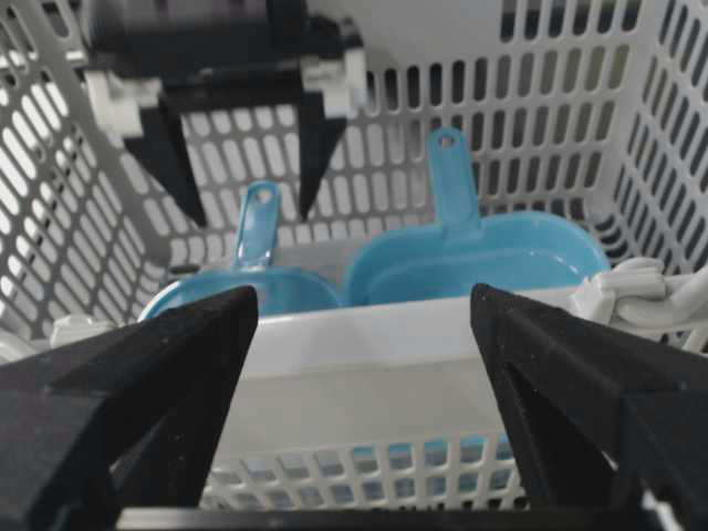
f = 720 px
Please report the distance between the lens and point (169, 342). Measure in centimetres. 10.9 centimetres
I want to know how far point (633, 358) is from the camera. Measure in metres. 0.098 metres
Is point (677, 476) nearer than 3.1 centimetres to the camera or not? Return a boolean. False
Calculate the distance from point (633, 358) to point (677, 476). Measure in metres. 0.024 metres
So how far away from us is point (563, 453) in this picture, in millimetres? 121 millimetres
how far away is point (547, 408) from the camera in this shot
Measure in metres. 0.126 metres
